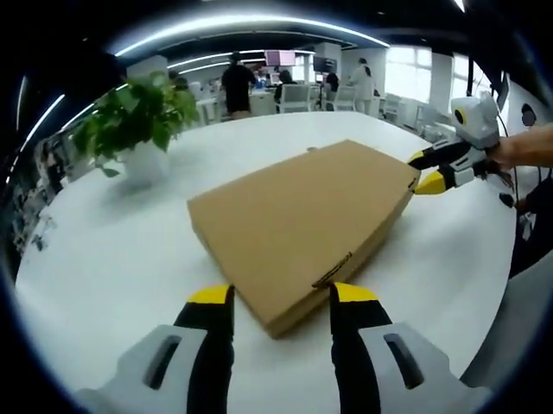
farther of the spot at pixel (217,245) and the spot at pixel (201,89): the spot at pixel (201,89)
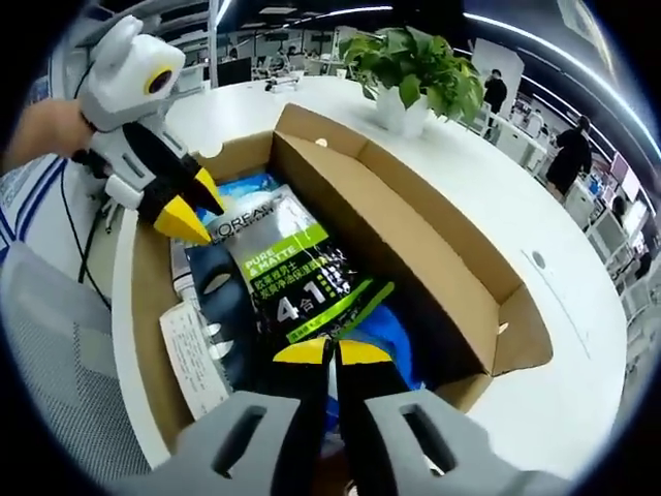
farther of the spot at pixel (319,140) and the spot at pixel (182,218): the spot at pixel (319,140)
